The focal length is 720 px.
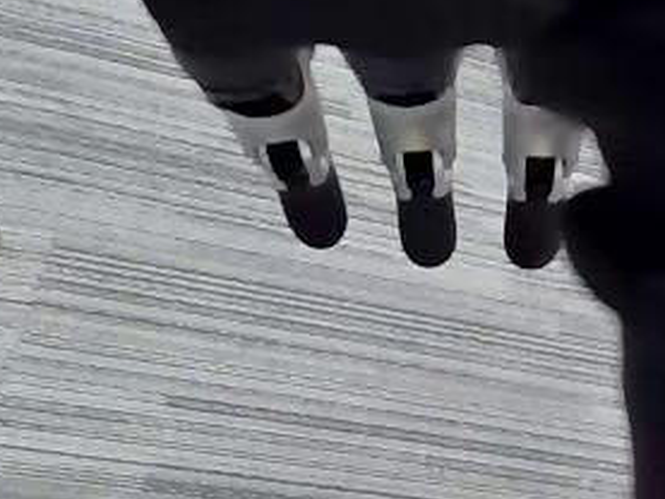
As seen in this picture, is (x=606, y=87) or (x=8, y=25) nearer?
(x=606, y=87)

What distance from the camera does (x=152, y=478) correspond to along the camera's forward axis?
53.5cm

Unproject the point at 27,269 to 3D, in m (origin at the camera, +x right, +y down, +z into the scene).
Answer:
(-0.226, 0.020, 0.597)

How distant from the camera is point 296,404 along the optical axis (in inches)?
22.23

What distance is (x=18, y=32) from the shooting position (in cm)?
69.3

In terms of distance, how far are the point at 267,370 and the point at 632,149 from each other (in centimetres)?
52.8

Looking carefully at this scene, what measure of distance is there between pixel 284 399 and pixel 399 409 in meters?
0.09

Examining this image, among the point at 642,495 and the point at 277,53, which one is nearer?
the point at 642,495

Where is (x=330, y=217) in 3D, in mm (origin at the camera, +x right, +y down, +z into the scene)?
(0, -7, 176)

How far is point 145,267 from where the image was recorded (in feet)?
1.98

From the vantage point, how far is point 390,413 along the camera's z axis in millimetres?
565

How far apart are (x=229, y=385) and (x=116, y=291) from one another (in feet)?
0.37

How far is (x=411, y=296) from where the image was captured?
616mm

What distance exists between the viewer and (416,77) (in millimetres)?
130

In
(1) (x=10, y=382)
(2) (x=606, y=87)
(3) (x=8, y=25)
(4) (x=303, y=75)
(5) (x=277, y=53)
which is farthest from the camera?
(3) (x=8, y=25)

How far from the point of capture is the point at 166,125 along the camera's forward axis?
66.5 cm

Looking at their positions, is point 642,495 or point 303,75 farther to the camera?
point 303,75

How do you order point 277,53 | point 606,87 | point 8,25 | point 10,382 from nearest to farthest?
point 606,87 < point 277,53 < point 10,382 < point 8,25

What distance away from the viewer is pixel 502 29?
7.3 cm

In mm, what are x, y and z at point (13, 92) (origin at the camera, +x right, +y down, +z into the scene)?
(-251, -120, 664)

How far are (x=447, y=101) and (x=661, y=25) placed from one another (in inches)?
3.62

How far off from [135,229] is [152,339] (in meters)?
0.09
